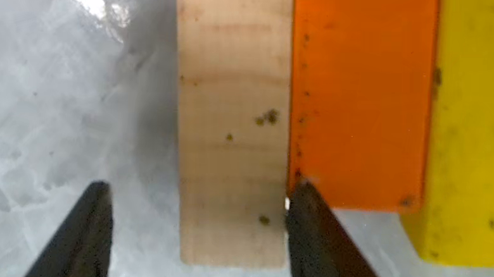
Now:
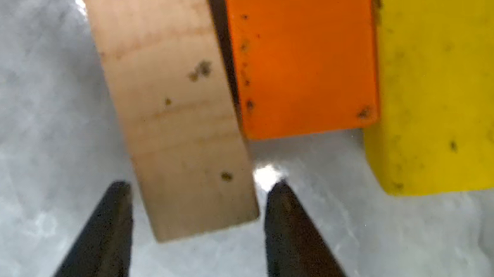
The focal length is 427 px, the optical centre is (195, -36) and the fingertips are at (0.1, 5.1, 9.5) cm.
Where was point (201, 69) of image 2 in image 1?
[268, 117]
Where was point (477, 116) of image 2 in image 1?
out of view
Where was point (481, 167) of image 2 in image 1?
out of view
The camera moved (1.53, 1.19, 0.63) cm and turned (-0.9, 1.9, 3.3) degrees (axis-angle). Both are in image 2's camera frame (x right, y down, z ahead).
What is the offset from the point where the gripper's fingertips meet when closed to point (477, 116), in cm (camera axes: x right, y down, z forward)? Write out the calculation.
Same point in image 1: out of view, so can't triangulate
Depth by eye ≈ 8.9 cm
Right of the camera ≈ 5.9 cm
Down from the camera ≈ 3.0 cm
From the fingertips = (right, down, depth) - fingertips = (5.9, 3.0, 8.9) - (0.1, 5.1, 9.5) = (5.8, -2.1, -0.6) cm
Is that point where the fingertips would close? no
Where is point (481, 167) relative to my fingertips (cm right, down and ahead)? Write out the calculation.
Same point in image 1: out of view, so can't triangulate
Depth by eye ≈ 9.1 cm
Right of the camera ≈ 6.1 cm
Down from the camera ≈ 4.1 cm
From the fingertips = (right, down, depth) - fingertips = (6.1, 4.1, 9.1) - (0.1, 5.1, 9.5) = (6.0, -1.0, -0.4) cm
Is that point where the fingertips would close? no
